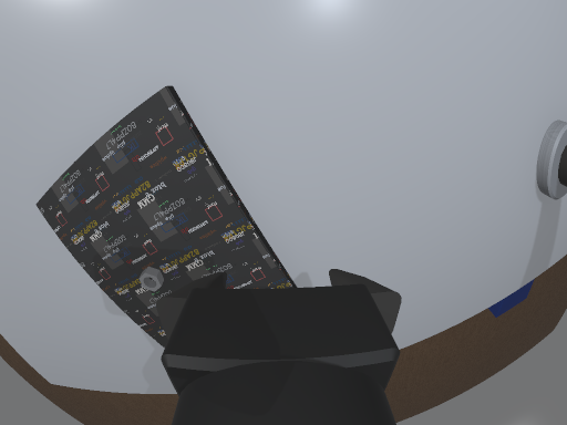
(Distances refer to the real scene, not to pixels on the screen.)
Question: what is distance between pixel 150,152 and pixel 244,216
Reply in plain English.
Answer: Straight line: 2.8 in.

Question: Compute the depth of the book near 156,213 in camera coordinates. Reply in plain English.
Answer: Maybe 6.3 in.

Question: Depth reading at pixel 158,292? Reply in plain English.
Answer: It's 7.5 in away.

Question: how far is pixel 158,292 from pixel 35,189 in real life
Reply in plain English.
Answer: roughly 5.6 in

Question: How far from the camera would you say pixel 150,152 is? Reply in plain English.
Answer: Roughly 5.7 in from the viewpoint.

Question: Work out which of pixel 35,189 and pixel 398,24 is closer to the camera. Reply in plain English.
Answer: The closer one is pixel 398,24.

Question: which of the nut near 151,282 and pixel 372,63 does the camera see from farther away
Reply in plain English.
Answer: Looks like the nut near 151,282.

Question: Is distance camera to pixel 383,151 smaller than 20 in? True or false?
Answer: True

